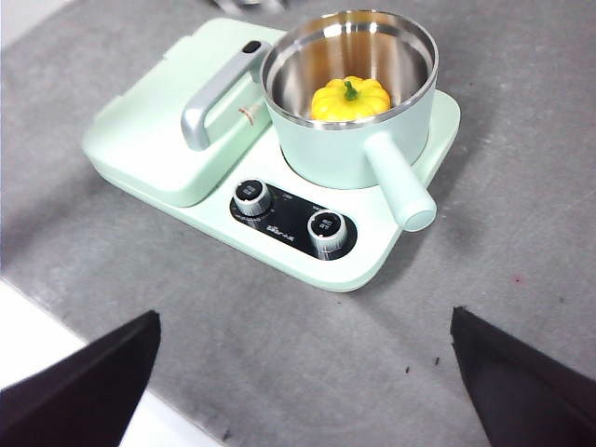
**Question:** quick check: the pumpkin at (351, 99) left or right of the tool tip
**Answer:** Right.

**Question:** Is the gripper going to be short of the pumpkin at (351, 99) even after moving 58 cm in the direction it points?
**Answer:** No.

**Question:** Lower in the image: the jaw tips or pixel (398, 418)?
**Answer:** Pixel (398, 418).

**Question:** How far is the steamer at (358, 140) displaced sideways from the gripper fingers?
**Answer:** Right by 44 mm.

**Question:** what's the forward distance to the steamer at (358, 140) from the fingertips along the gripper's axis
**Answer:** About 243 mm.

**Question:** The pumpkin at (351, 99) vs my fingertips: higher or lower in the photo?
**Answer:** Higher.

